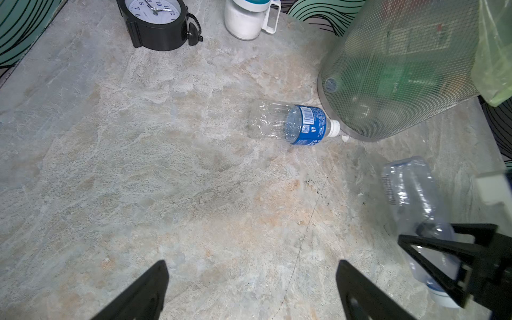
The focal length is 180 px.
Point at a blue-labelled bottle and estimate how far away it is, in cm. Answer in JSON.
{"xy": [297, 123], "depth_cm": 28.9}
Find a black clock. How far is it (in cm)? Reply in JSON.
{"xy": [155, 19], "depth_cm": 30.4}
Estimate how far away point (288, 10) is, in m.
0.484
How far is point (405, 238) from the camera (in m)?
0.246
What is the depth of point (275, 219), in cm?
28.5
